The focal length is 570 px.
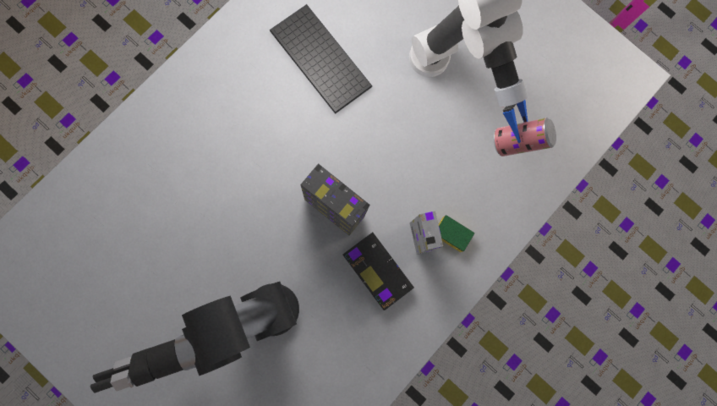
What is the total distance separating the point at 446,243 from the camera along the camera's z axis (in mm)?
1513

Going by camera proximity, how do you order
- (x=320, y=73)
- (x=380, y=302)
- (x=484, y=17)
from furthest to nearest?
(x=320, y=73)
(x=380, y=302)
(x=484, y=17)

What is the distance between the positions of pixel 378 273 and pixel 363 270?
0.040 metres

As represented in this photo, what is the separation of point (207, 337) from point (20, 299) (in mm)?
693

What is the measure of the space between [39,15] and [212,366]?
77.34 inches

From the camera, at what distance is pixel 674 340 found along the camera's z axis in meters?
2.329

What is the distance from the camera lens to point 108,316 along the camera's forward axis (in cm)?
144.5

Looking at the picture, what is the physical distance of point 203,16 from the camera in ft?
8.025

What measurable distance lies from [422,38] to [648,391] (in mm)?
1764

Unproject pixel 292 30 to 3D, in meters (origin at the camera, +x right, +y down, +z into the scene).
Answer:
(-0.185, -0.478, 1.572)

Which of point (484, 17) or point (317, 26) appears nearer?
point (484, 17)

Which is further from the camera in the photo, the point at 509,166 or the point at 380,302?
the point at 509,166

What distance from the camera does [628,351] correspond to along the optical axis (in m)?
2.313

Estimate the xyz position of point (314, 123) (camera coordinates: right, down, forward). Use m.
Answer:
(-0.122, -0.217, 1.551)

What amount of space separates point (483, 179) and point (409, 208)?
22.0 cm

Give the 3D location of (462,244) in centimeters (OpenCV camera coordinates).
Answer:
(27.1, 10.7, 148.2)

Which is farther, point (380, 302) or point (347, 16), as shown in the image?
point (347, 16)

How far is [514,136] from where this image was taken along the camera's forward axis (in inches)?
48.74

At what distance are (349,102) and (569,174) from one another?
0.640 meters

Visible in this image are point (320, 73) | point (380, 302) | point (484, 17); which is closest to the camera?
point (484, 17)

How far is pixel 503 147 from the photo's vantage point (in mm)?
1259

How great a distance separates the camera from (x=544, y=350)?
7.534 ft

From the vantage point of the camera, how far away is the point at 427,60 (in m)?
1.477
